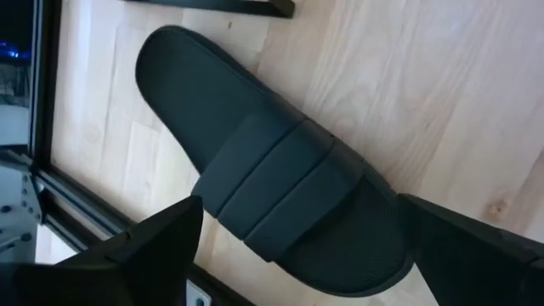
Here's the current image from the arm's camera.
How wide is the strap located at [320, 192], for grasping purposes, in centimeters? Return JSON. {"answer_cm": 2.6}
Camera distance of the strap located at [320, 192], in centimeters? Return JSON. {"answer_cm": 17.2}
